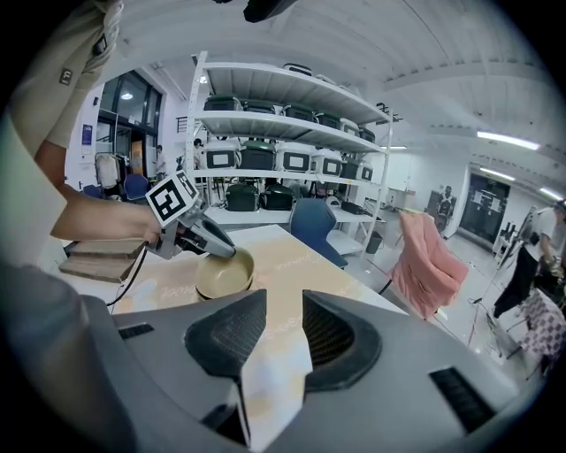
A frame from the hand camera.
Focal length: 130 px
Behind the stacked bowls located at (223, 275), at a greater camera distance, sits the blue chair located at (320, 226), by 37 inches.
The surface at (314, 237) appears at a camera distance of 48 inches.
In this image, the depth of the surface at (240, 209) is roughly 47 inches.
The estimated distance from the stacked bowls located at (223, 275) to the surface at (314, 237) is 41 inches.
